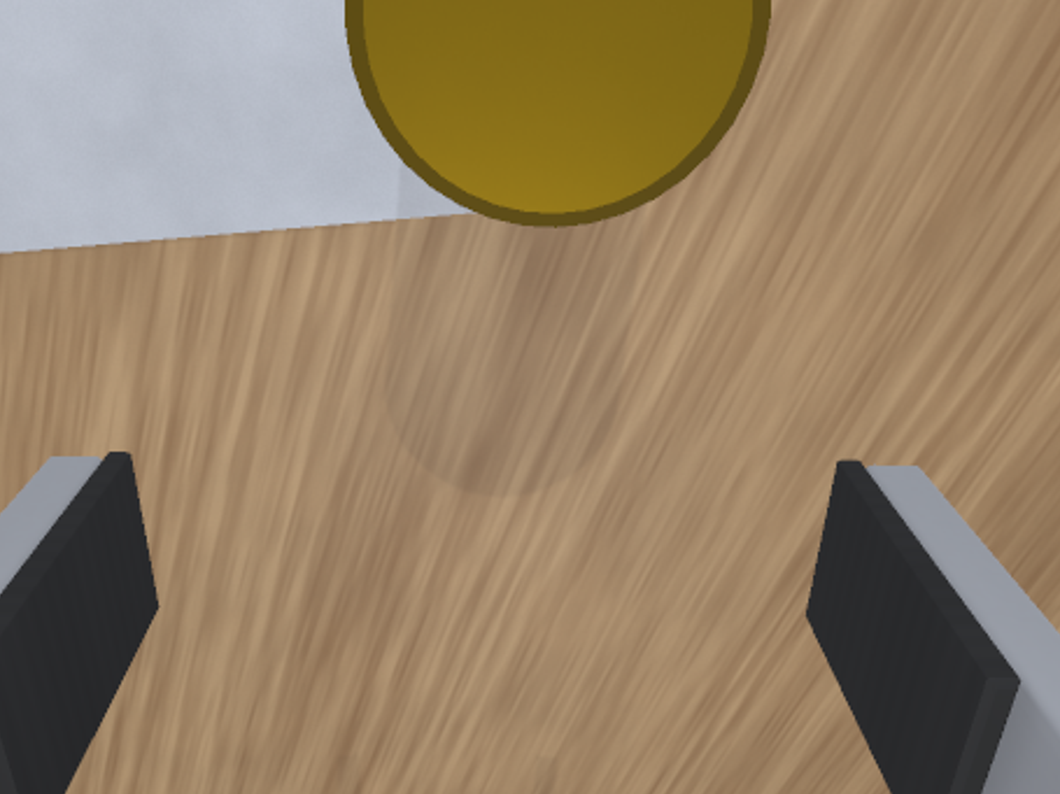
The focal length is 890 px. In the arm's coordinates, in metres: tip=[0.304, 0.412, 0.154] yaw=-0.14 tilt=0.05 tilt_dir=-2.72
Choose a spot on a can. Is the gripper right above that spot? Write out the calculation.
Can: at (555, 57)
Where the gripper would land: (515, 122)
Error right in the image ≈ 0.009 m
Error up in the image ≈ 0.033 m
Image right, in the arm's axes = (cos(yaw), sin(yaw)) = (cos(-0.14), sin(-0.14)) = (0.990, -0.140)
Image up, in the arm's axes = (-sin(yaw), cos(yaw)) = (0.140, 0.990)
Move = error right × image right + error up × image up = 0.009 × (0.990, -0.140) + 0.033 × (0.140, 0.990) = (0.014, 0.031) m
Target = tip + move = (0.304, 0.412) + (0.014, 0.031) = (0.318, 0.443) m
Length of the move = √(0.014² + 0.031²) = 0.034 m
Lined up (within 0.02 m)? 0.034 ≥ 0.02, so no
